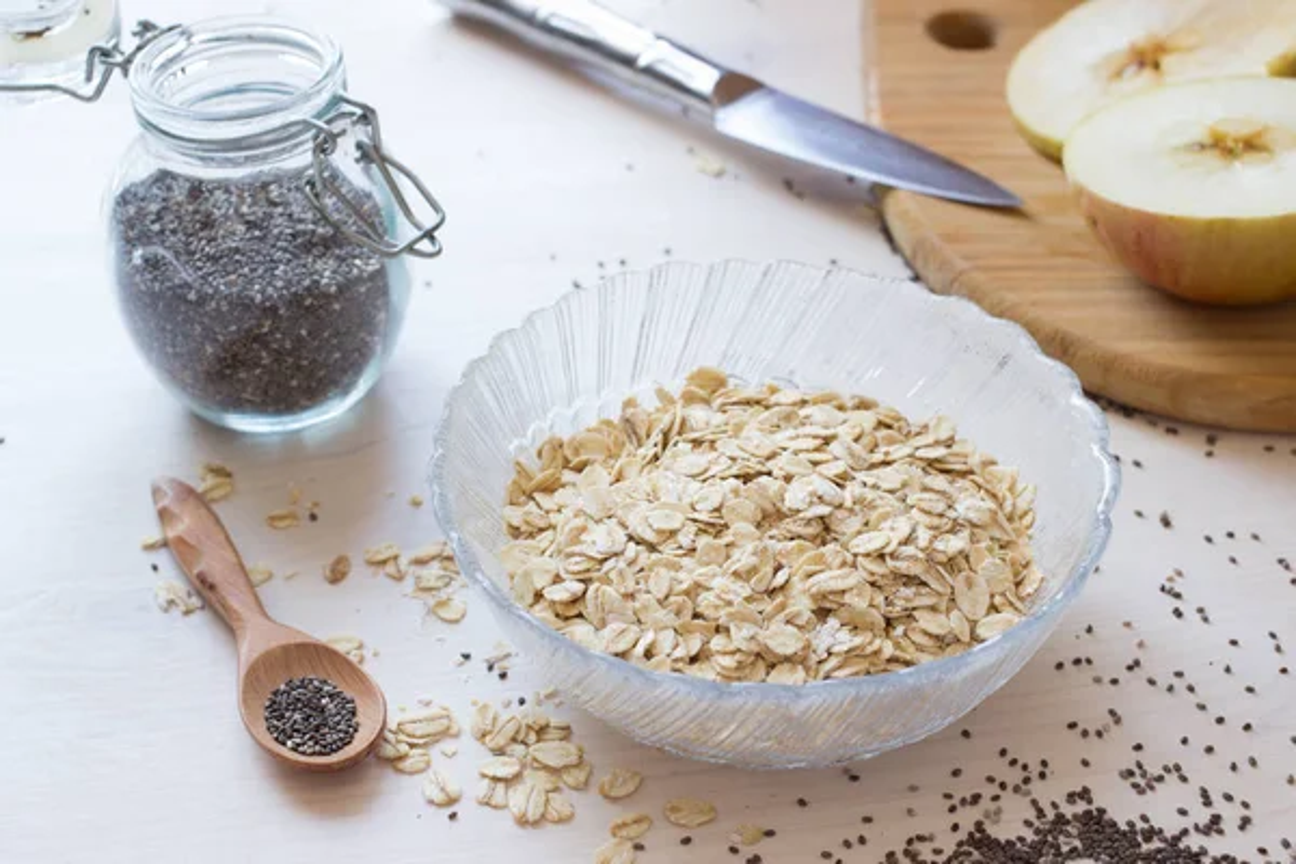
(1) distance from camera to the glass bowl located at (787, 353)? (in cm) Number only.
Solution: 70.6
(2) Check if the metal clasp on jar located at (385, 171) is closer to camera than pixel (1184, 57). (yes/no)
Solution: yes
(3) Could you estimate how far the glass jar located at (258, 225) is from the camera? (in cm) Number only.
Solution: 67.1
(4) Can you tell if the wooden spoon located at (262, 631) is more than 40 cm away from the camera? (yes/no)
Solution: yes
(5) Distance of pixel (1269, 456) from the lens? (in cm) Number only.
Solution: 70.6
